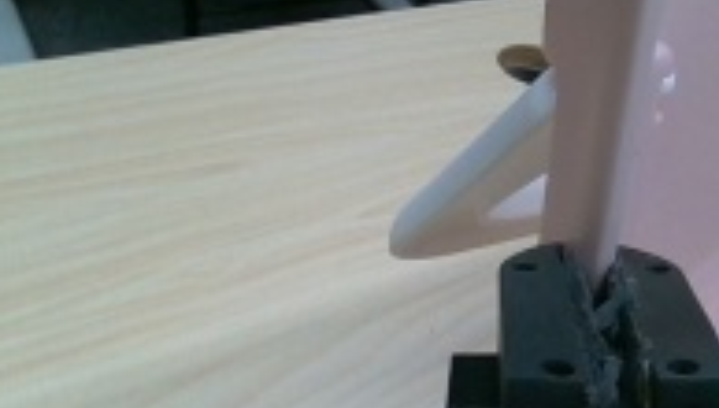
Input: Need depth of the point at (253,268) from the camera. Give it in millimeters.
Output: It's 361 mm away.
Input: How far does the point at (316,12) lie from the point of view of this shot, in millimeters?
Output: About 1809 mm from the camera.
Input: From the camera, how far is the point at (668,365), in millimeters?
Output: The point at (668,365) sits about 78 mm away.
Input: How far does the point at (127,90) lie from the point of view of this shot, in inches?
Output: It's about 17.8 in away.
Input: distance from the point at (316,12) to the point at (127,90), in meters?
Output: About 1.402 m apart.
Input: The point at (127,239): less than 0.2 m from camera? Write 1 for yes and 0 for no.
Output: 0
